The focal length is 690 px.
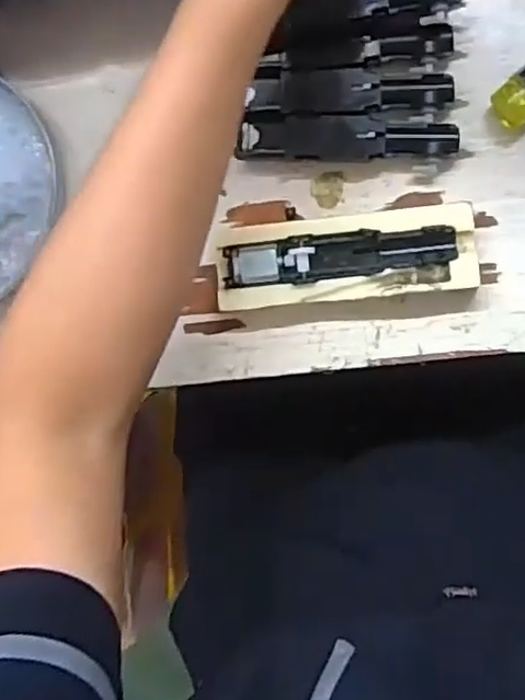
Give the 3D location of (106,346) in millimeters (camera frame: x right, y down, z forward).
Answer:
(-61, -3, 286)

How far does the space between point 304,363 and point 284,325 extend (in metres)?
0.024

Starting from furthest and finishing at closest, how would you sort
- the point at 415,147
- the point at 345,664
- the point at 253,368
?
1. the point at 253,368
2. the point at 415,147
3. the point at 345,664

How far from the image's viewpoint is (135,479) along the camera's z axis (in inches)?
28.86

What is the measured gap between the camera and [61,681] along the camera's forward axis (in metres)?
0.235

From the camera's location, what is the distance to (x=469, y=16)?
35.1 centimetres

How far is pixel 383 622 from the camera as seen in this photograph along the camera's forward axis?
305 millimetres

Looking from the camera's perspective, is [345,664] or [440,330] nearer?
[345,664]

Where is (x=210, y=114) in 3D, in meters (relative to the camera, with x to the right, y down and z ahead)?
(-0.020, -0.095, 0.270)

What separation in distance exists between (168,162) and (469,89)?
0.617ft

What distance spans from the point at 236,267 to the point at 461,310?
125 mm

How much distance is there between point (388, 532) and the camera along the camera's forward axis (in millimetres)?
397

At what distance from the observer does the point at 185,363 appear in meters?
0.401

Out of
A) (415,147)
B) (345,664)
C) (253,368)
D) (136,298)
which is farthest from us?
(253,368)

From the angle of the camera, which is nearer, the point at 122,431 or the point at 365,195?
the point at 122,431

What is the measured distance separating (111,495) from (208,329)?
12.3cm

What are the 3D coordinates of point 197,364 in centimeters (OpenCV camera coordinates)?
(-3.5, 0.6, 40.0)

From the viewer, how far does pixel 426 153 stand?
35.2 centimetres

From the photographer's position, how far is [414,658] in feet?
0.907

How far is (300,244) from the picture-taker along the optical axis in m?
0.361

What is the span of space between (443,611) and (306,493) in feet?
0.551

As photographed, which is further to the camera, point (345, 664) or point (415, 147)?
point (415, 147)

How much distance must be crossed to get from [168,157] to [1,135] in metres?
0.167
